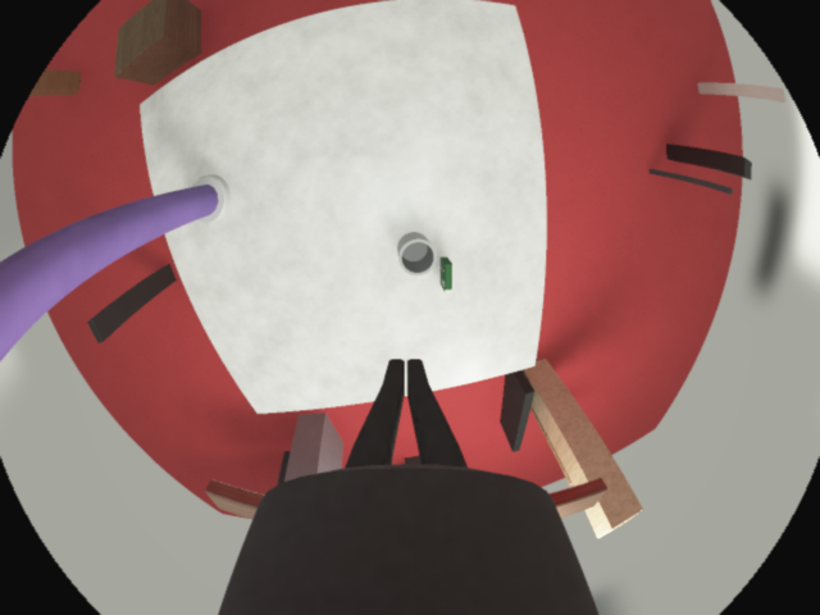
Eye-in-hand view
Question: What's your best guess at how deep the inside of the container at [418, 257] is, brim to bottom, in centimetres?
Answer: roughly 5 cm

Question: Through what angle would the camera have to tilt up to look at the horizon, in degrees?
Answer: roughly 61 degrees

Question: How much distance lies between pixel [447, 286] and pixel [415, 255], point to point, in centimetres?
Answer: roughly 8 cm

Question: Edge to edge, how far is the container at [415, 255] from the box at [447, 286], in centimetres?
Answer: roughly 2 cm

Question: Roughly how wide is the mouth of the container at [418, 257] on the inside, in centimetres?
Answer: roughly 5 cm

